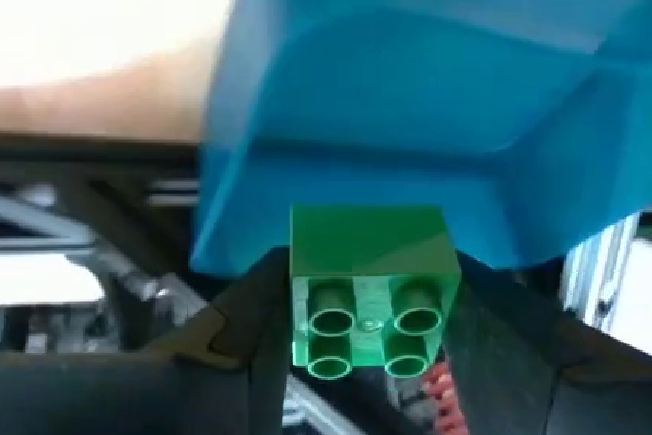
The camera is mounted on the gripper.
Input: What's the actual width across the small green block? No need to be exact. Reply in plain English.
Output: 3cm wide.
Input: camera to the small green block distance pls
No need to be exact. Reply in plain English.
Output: 8cm, roughly.
